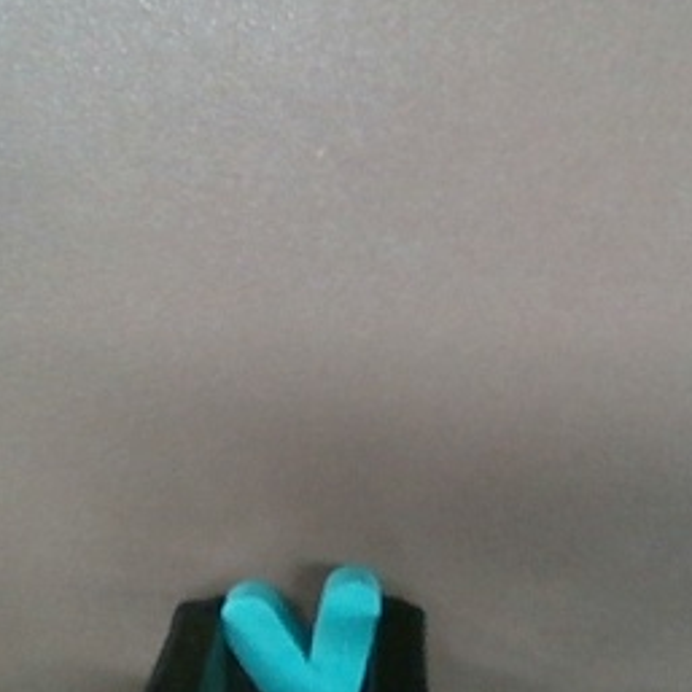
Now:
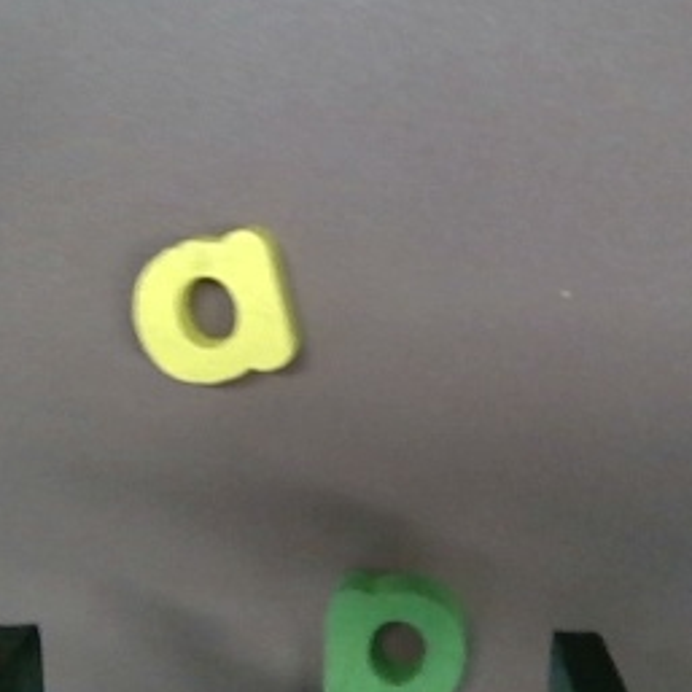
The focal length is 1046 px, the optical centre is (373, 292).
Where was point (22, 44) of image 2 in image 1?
out of view
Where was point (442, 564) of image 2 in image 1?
out of view
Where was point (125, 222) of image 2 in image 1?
out of view
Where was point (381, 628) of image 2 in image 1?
out of view
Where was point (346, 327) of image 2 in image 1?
out of view
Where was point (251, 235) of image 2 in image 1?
out of view
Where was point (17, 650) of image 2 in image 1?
on the gripper
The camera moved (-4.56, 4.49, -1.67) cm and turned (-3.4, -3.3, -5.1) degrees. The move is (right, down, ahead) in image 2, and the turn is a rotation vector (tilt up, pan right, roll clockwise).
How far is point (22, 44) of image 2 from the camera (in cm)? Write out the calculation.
Same point in image 1: out of view, so can't triangulate
Estimated depth ≈ 17.9 cm
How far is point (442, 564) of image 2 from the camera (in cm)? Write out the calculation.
Same point in image 1: out of view, so can't triangulate
Estimated depth ≈ 18.7 cm
